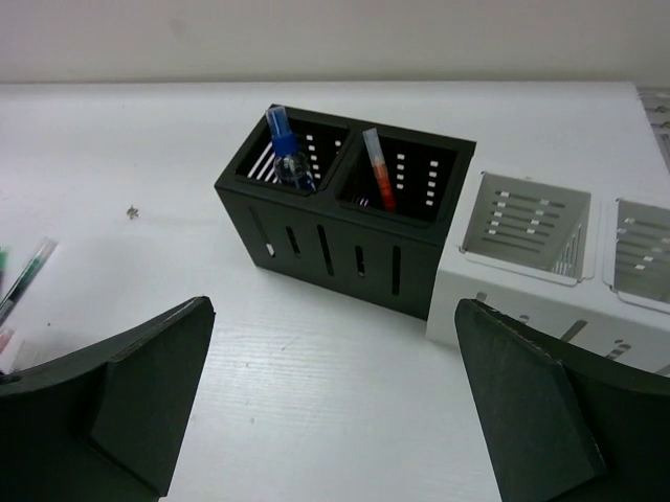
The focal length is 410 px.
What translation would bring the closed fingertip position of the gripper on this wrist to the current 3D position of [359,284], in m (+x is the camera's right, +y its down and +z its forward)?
(0.025, 0.012, 0.226)

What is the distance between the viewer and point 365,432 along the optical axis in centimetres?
33.5

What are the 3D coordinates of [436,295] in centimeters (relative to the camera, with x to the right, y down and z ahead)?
(7.5, 3.3, 29.7)

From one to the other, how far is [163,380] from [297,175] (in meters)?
0.279

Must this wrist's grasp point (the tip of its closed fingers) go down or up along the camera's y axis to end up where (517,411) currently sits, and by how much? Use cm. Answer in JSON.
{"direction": "down", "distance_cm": 1.8}

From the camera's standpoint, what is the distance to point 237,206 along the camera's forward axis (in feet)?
1.135

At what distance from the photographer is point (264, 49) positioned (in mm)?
580

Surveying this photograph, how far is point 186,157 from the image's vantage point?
54.7 cm

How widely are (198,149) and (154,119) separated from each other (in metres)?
0.108

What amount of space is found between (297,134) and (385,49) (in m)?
0.261

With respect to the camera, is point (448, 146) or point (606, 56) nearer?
point (448, 146)

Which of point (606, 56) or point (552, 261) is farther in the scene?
point (606, 56)

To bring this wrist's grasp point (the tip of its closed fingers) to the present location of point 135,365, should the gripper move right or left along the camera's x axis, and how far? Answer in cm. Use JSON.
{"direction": "left", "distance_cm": 4.5}

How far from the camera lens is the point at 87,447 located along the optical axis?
0.077 m

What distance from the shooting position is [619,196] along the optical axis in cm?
28.0

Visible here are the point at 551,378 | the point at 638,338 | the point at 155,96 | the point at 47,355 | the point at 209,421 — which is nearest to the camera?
the point at 551,378

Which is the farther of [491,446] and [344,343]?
[344,343]

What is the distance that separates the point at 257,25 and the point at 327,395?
0.482m

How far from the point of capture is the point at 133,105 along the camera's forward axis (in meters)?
0.628

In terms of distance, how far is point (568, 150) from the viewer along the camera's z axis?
0.475 m

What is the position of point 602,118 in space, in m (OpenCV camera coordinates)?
(0.331, -0.159, 0.497)

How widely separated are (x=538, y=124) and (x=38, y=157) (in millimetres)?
681

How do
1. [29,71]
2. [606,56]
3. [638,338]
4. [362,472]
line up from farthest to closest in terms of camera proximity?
1. [29,71]
2. [606,56]
3. [362,472]
4. [638,338]

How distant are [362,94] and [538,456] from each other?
0.552m

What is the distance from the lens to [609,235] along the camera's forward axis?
0.864ft

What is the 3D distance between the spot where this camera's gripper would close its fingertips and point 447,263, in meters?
0.142

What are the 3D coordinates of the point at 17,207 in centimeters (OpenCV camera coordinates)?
(-41.0, -5.4, 53.1)
